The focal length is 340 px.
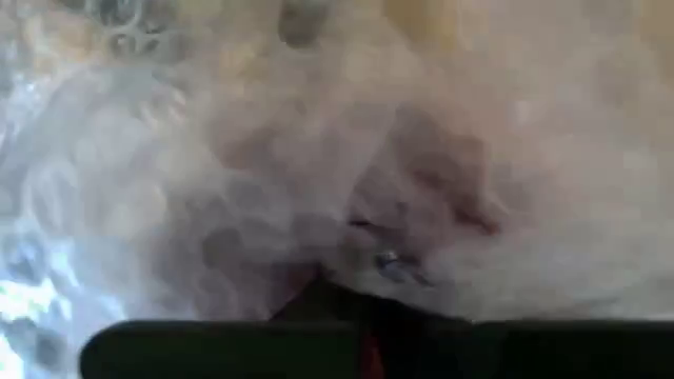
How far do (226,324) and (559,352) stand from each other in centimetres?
3.4

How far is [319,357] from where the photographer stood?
35mm

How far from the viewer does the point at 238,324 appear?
0.112ft

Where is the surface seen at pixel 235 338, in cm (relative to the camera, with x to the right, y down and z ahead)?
(-1.0, 1.5, 3.4)

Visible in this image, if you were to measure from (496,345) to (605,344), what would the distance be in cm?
1.1

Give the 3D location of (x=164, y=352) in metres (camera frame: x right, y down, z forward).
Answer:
(-0.017, 0.016, 0.034)

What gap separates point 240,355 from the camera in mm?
35

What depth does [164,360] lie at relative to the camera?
35mm

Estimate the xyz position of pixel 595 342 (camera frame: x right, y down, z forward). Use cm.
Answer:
(2.7, 1.6, 3.5)

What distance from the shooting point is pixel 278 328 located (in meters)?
0.034

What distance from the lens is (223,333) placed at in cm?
3.4

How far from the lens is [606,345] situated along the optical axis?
0.114 feet

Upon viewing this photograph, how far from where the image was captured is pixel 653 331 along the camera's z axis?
34mm

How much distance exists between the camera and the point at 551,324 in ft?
0.113
